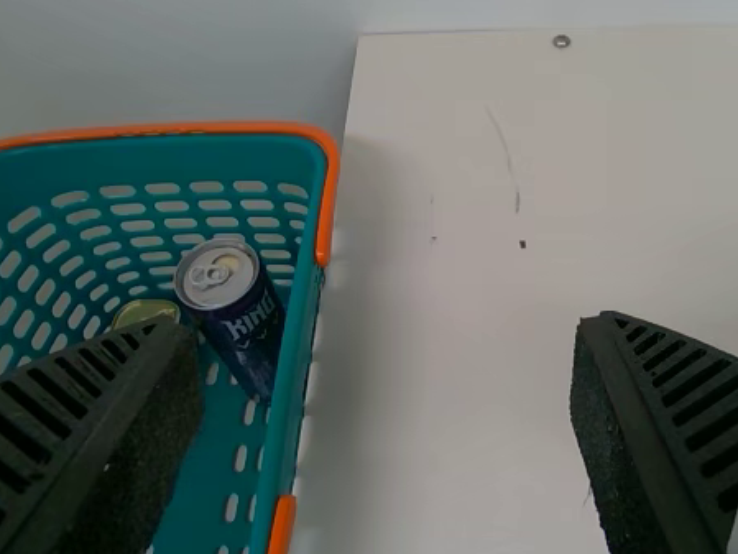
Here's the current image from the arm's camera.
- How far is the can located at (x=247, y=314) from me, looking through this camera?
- I'd say 41.3 cm.
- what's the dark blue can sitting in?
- The dark blue can is in a teal basket with an orange rim.
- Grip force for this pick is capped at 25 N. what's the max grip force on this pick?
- The grip force is capped at 25 N.
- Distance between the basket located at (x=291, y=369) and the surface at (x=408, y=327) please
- It comes to 9.8 cm.
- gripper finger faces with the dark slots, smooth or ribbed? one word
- Ribbed
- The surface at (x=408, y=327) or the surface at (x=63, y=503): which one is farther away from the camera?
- Probably the surface at (x=408, y=327).
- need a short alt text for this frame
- Gripper above a drink can in a basket
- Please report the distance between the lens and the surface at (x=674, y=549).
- About 6.8 cm.
